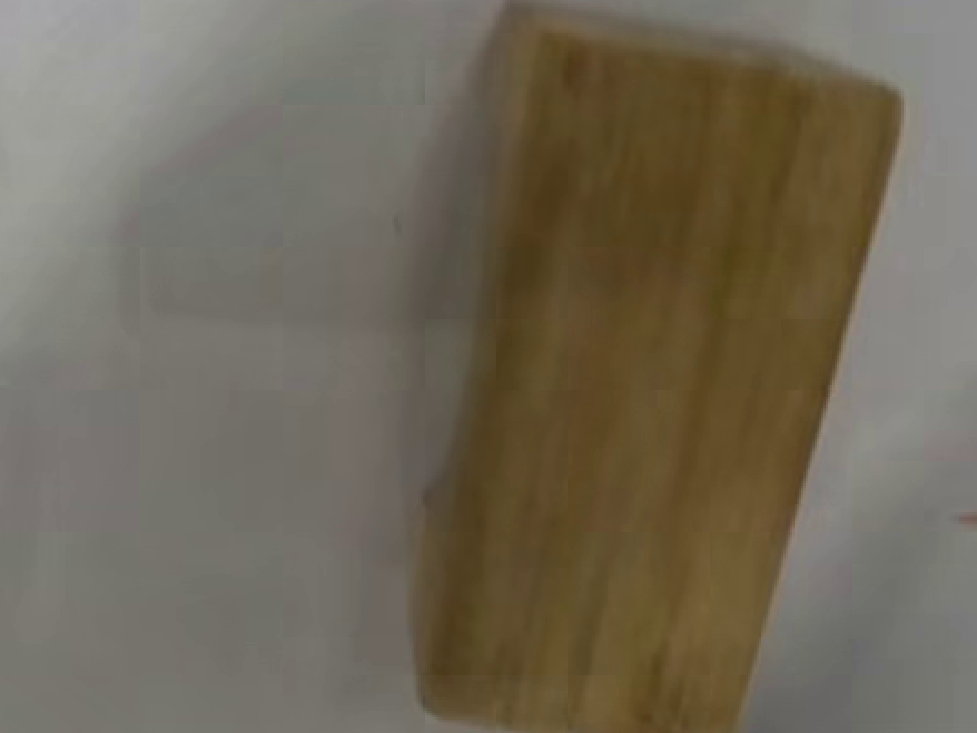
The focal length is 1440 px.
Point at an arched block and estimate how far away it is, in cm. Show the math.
Position in the image: (653, 395)
Edges: (471, 356), (821, 421)
Size in the image = √((821 - 471)² + (421 - 356)²) = 356 px
Actual size ≈ 3.0 cm
Depth = focal length · actual size / size in the image = 1440 · 3.0 / 356 = 12.1 cm
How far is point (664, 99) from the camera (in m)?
0.111
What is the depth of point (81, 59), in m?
0.136
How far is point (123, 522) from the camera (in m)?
0.156
